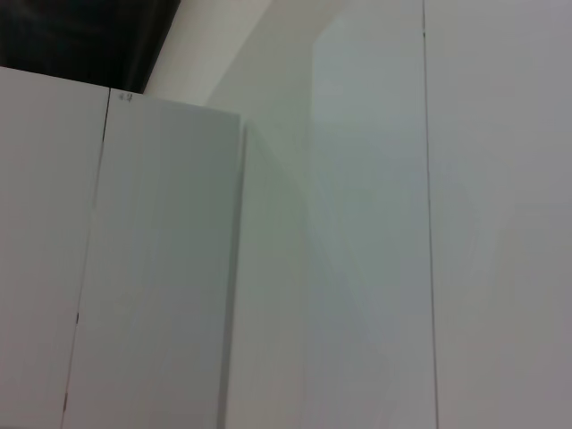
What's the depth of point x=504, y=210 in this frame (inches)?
22.9
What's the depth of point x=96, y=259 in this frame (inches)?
51.1
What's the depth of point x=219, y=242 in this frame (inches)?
55.1
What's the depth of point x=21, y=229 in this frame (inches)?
49.6
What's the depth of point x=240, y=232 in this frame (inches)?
54.3
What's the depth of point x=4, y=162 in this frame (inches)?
50.2
